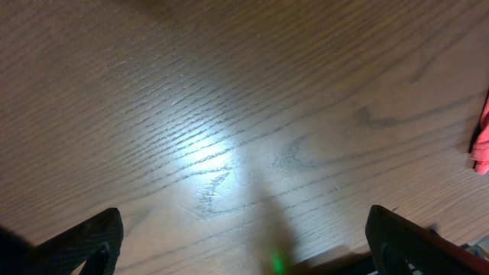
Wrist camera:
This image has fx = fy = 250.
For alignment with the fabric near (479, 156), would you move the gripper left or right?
right
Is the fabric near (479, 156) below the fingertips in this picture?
no
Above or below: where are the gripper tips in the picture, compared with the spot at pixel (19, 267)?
above
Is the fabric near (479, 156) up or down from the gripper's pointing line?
down
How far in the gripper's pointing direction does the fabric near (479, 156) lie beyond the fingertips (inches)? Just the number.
5.7
